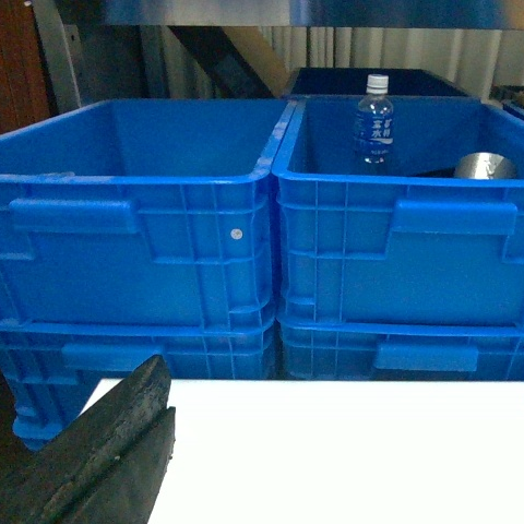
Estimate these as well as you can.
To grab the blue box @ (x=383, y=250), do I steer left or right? Right.
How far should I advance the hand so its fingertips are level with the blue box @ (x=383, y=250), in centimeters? 28.4 centimetres.
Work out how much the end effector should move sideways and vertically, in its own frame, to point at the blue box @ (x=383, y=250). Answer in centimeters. 5.6 centimetres right / 11.8 centimetres down.
